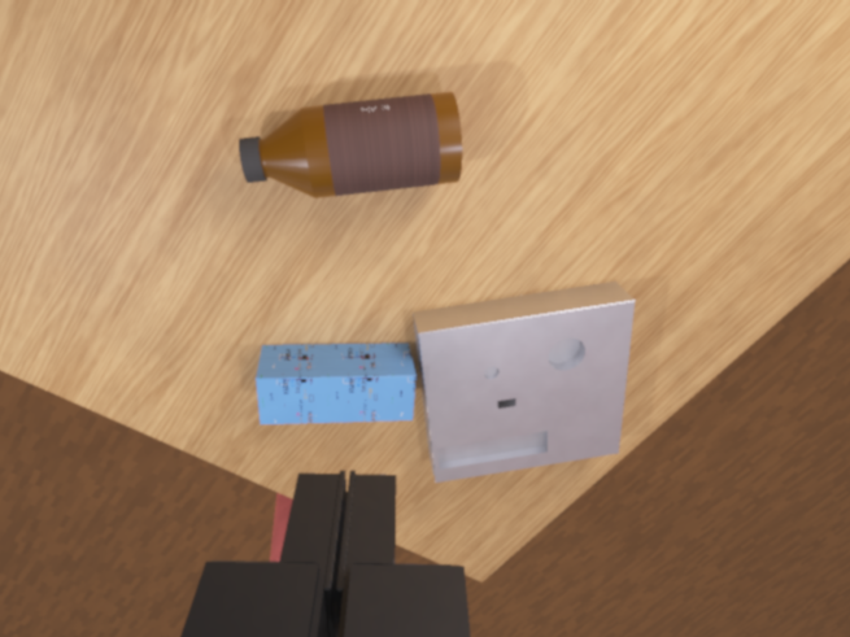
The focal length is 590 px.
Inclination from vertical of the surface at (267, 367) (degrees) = 0
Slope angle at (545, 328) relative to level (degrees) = 0
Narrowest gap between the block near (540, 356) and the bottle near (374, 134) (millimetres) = 118
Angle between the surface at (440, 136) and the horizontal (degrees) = 15
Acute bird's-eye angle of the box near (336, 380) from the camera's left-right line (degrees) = 4
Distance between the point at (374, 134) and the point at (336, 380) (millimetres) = 196
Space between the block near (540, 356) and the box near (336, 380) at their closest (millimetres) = 7
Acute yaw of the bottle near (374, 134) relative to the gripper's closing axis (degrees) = 6
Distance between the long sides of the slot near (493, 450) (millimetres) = 27
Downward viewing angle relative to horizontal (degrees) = 61
